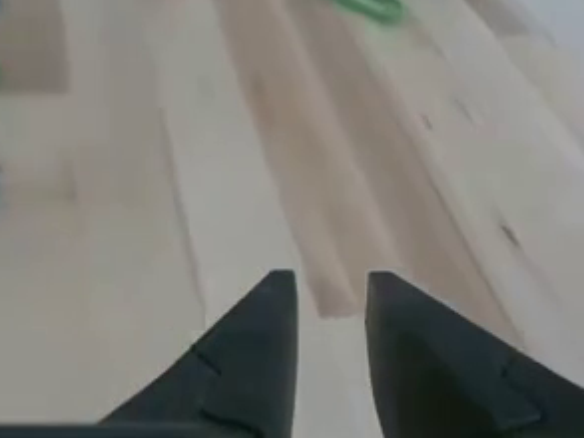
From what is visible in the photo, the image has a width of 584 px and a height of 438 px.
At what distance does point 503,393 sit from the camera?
6.7 cm

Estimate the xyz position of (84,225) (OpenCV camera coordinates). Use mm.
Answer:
(-87, 3, 268)

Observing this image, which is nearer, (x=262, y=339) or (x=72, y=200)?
(x=262, y=339)

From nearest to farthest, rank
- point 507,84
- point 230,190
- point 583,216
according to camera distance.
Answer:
1. point 230,190
2. point 583,216
3. point 507,84

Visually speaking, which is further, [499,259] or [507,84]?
[507,84]

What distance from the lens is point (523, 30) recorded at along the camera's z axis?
1.392 feet

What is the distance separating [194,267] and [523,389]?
0.678 ft

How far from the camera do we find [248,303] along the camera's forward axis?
9.2cm

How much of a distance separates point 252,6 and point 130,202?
0.171 metres

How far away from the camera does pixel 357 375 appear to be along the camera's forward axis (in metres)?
0.247

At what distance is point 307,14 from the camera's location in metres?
0.395

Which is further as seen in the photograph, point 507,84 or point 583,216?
point 507,84

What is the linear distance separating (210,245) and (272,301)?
18.4 cm

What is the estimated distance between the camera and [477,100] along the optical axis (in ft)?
1.207

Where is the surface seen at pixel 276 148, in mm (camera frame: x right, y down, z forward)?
(-8, -35, 316)

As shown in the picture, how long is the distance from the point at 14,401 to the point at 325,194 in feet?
0.512

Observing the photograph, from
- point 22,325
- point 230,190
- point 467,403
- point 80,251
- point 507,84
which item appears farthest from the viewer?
point 507,84

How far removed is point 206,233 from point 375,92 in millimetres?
138

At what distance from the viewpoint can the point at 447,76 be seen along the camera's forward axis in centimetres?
37.7

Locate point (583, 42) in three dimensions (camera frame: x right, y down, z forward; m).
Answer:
(0.192, -0.117, 0.427)

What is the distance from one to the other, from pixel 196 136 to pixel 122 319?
0.105 meters

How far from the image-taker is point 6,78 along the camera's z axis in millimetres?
315

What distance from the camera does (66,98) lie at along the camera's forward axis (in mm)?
314
